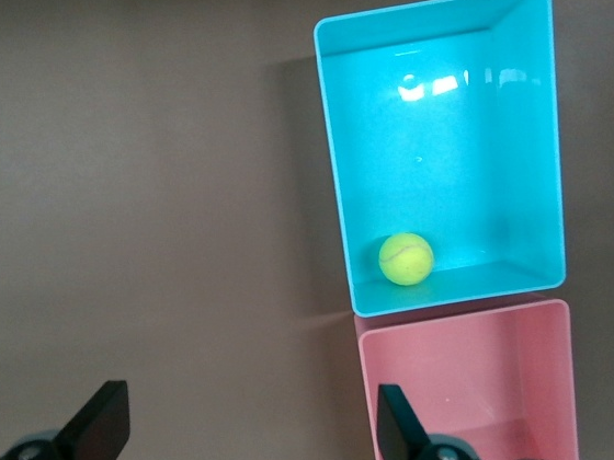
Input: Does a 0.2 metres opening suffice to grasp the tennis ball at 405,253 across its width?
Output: yep
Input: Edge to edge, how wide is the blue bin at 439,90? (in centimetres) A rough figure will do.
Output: 25 centimetres
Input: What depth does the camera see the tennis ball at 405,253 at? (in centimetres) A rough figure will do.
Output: 52 centimetres
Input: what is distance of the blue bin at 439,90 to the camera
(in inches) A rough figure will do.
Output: 21 inches
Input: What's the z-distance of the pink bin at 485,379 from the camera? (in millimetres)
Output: 596 millimetres
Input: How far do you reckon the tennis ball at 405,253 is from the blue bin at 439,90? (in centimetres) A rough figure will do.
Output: 21 centimetres
